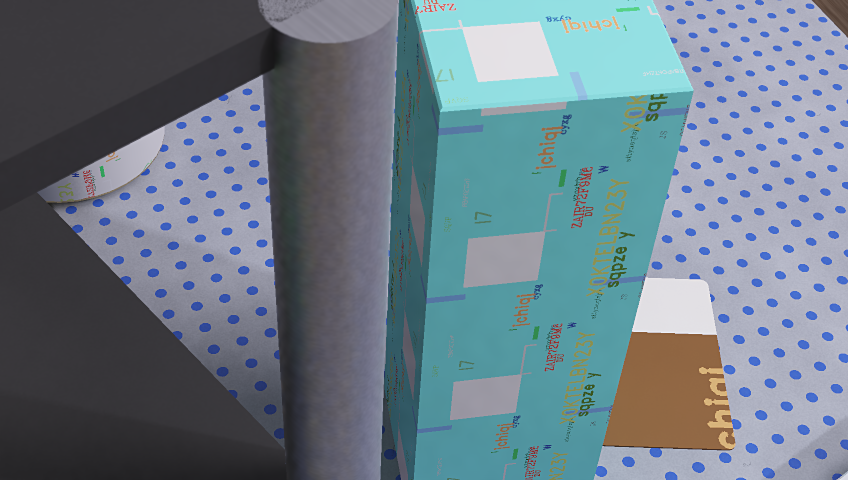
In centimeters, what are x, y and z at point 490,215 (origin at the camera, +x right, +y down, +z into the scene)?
(1.8, -0.7, 36.5)

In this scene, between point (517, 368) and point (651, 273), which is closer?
point (517, 368)

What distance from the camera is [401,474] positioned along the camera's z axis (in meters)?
0.495

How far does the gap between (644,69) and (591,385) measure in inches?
5.03

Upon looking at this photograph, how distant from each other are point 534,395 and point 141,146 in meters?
0.238

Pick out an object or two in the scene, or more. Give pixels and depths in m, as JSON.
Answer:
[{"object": "card", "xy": [672, 374], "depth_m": 0.536}]

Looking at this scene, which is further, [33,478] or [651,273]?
[651,273]

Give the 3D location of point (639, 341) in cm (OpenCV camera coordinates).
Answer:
(8.8, 4.2, 54.7)

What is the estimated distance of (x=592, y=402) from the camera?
1.452 feet

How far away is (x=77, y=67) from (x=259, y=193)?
404mm

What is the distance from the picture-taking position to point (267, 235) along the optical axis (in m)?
0.578

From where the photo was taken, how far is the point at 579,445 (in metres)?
0.461

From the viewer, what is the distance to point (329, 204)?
22.4cm

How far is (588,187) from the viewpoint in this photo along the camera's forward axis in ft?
1.192

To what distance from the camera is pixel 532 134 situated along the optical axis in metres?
0.344

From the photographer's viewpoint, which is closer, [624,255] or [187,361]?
[187,361]

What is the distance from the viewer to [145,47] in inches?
7.70

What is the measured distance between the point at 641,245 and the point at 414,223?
67 mm
